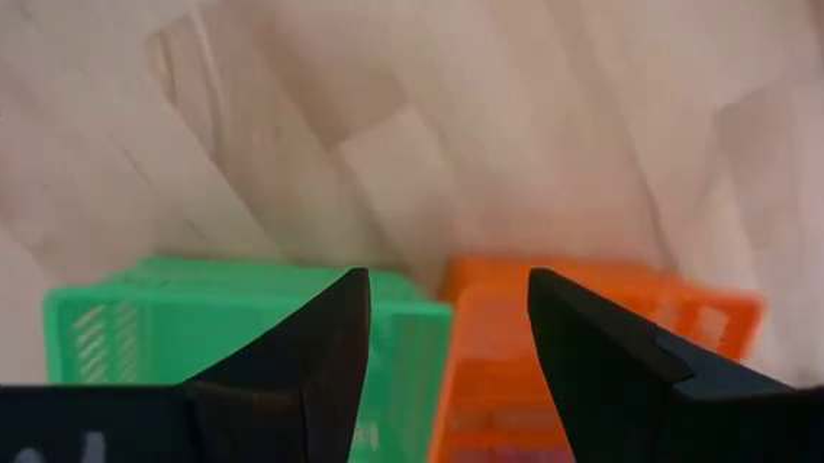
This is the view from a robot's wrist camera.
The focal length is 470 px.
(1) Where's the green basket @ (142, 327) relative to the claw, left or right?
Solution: left
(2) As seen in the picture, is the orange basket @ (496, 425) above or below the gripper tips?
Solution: Below
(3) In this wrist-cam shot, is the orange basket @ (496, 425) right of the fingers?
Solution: Yes
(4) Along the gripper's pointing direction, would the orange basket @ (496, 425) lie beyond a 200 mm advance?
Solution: No
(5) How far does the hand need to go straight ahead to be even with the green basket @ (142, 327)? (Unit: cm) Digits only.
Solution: 9.1
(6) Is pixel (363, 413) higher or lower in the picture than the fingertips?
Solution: Lower
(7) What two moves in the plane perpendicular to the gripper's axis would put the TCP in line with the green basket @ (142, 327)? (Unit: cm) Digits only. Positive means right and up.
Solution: -13.9, -7.6
